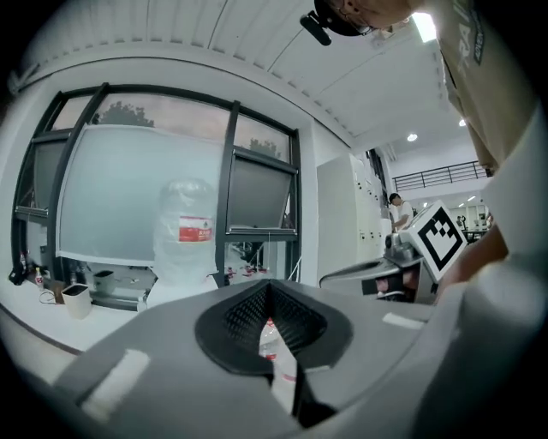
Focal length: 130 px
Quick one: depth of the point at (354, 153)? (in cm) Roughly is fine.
Roughly 214 cm from the viewpoint.
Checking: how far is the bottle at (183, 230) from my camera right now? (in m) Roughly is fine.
Looks like 0.44 m.
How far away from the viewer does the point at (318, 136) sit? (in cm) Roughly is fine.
Roughly 152 cm from the viewpoint.
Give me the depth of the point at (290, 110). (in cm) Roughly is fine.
It's roughly 135 cm from the lens.
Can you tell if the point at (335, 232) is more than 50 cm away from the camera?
yes
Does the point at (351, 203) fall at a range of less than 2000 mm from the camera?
yes
